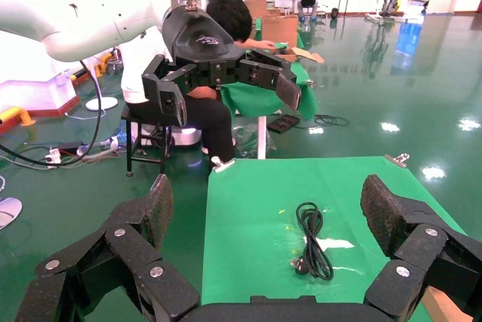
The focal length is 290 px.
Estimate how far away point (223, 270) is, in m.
0.581
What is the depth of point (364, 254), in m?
0.614
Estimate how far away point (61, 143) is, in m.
1.942
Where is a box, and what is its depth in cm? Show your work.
Position in the image: (279, 27)
Endpoints: (262, 31), (297, 31)
Size in pixels = 297 - 262 = 35 px
True size ≈ 38.5 cm
Distance = focal length × true size / size in pixels = 290 × 38.5 / 35 = 319.0 cm
